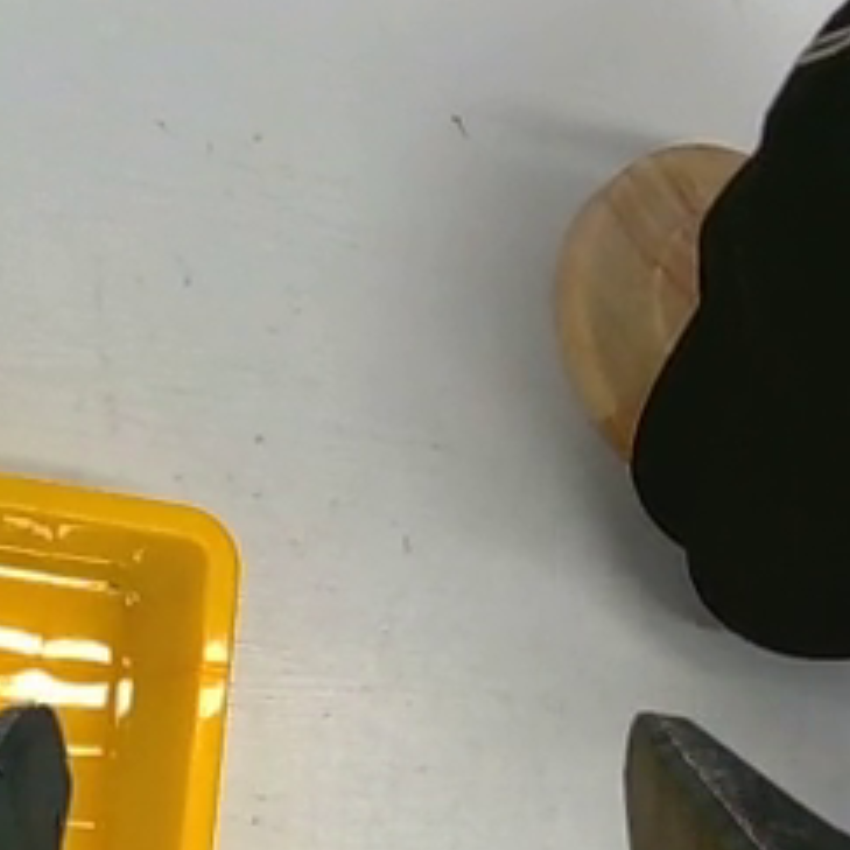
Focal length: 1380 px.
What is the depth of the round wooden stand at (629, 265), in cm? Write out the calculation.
Real size ≈ 11.9 cm
Opposite edges: (583, 406), (669, 148)
Size in pixels = √((669 - 583)² + (406 - 148)²) = 272 px
Distance = focal length · real size / size in pixels = 1380 · 11.9 / 272 = 60.4 cm
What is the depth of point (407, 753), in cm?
51.3
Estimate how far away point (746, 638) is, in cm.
53.7
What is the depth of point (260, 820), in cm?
48.6
